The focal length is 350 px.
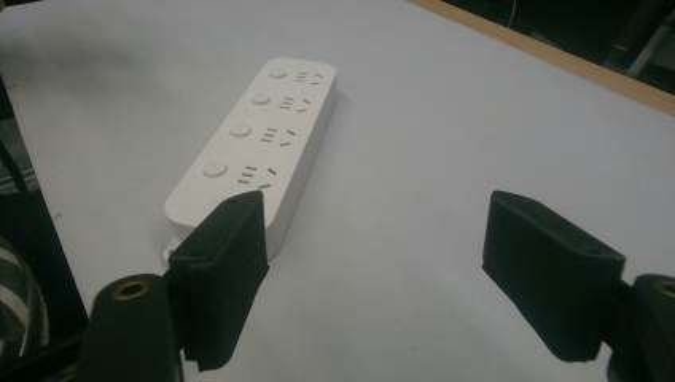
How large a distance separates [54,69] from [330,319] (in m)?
0.387

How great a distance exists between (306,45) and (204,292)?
411 millimetres

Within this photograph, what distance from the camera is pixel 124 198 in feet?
0.812

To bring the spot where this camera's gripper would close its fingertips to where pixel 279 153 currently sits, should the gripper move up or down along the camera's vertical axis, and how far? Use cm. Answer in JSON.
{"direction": "up", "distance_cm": 3.2}

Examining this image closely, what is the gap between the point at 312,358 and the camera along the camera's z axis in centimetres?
18.2

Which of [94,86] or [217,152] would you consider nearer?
[217,152]

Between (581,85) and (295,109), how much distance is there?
0.343 meters

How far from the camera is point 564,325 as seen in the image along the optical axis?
0.072 metres

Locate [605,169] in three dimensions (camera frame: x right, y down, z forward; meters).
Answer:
(0.235, -0.019, 0.300)

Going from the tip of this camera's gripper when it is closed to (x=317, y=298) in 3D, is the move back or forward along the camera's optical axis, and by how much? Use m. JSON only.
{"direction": "forward", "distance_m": 0.092}

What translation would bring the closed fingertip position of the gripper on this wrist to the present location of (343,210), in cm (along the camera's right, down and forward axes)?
(-0.4, 0.8, 13.9)

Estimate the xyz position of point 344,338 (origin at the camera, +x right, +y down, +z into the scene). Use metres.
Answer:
(0.004, 0.081, 0.190)

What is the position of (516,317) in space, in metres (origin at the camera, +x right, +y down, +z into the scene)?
(0.106, 0.075, 0.204)

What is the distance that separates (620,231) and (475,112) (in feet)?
0.527

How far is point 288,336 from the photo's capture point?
7.44 inches

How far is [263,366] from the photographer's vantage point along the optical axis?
0.583ft

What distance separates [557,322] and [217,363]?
0.236 ft

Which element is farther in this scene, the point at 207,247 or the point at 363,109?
the point at 363,109

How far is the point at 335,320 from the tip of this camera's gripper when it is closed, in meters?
0.108

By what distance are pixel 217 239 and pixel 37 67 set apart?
0.426 metres

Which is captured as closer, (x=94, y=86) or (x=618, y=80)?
(x=94, y=86)

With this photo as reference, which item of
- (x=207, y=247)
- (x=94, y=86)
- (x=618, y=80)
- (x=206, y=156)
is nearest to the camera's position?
(x=207, y=247)

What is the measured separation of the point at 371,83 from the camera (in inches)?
14.67

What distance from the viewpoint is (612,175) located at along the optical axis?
0.295m

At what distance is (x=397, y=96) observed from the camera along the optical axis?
359 mm

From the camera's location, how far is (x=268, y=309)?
7.81 inches

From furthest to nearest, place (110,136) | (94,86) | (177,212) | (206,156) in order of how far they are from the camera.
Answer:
(94,86), (110,136), (206,156), (177,212)
